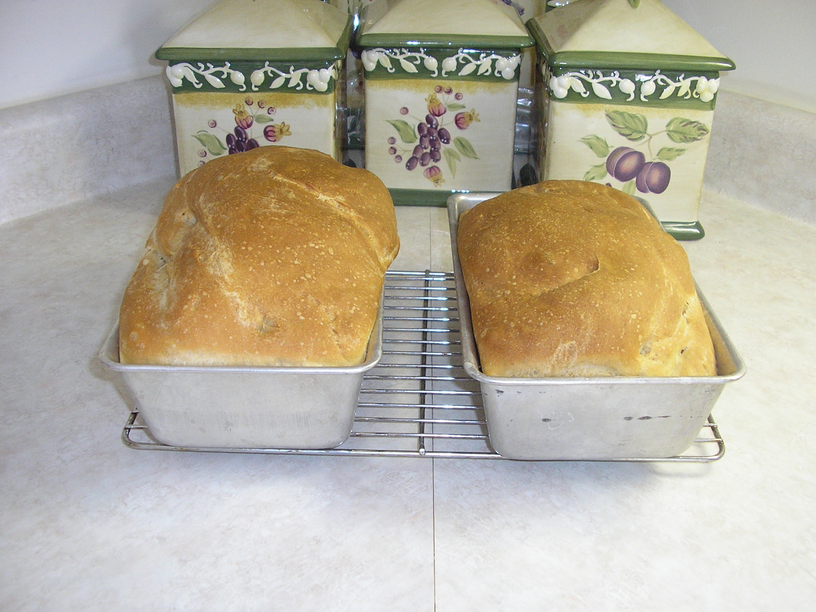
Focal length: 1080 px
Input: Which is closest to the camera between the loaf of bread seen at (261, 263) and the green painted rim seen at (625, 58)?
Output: loaf of bread
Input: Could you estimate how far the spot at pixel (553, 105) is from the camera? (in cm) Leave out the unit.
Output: 74.2
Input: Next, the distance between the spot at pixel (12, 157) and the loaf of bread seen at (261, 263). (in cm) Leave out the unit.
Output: 31.2
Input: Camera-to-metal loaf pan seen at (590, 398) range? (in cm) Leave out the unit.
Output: 51.3
